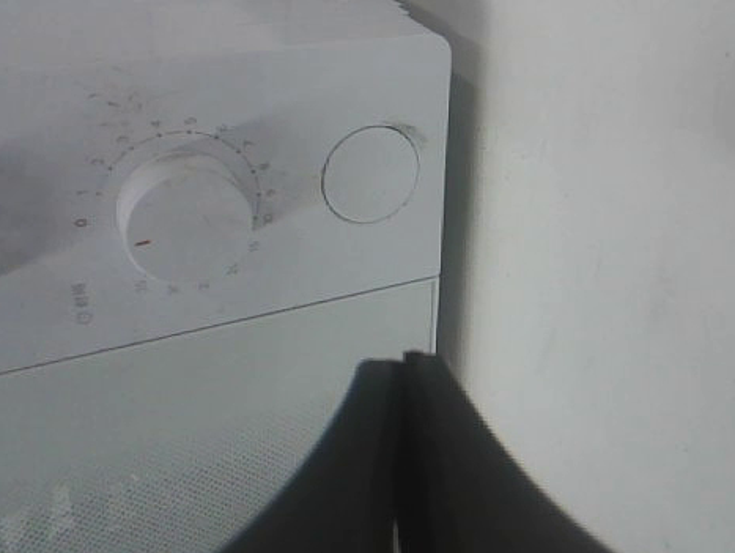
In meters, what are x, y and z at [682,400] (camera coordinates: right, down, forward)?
(0.082, 0.032, 0.207)

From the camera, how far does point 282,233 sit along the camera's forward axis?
0.260 m

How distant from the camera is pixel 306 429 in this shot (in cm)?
30.7

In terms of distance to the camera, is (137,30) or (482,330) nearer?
(137,30)

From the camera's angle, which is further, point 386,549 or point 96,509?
point 96,509

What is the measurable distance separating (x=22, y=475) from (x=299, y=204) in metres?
0.126

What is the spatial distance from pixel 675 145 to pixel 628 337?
0.059 metres

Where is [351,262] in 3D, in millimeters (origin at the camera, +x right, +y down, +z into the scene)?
(-6, -5, 276)

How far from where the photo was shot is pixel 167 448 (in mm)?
286

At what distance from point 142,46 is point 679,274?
163 mm

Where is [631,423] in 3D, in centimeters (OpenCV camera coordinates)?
(7.6, 4.2, 22.9)

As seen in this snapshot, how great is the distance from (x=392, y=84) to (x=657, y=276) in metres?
0.102

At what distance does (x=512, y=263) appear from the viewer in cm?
27.6

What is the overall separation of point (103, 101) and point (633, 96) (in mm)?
144

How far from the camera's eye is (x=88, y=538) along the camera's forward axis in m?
0.292

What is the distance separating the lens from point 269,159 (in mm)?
246

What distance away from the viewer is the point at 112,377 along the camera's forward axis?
0.865ft

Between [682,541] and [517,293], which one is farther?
[517,293]

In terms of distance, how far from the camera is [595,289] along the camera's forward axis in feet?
0.762

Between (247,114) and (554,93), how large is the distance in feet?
0.305

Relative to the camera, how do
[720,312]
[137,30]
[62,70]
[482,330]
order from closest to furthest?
[720,312] → [62,70] → [137,30] → [482,330]

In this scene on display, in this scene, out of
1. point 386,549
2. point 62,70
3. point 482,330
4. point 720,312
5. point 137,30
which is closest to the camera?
point 386,549

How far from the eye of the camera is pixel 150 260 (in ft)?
0.753
